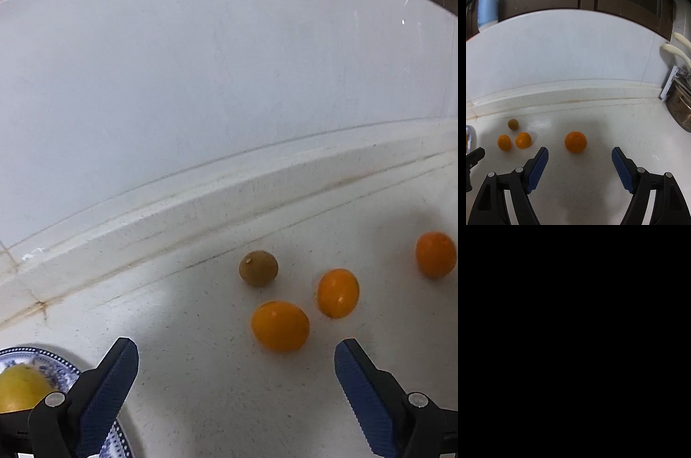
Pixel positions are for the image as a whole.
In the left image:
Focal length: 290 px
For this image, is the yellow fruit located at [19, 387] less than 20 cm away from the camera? Yes
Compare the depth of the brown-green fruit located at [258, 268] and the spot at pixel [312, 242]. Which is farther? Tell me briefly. The spot at pixel [312, 242] is further away.
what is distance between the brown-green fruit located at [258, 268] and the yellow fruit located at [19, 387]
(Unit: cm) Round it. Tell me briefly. roughly 18 cm
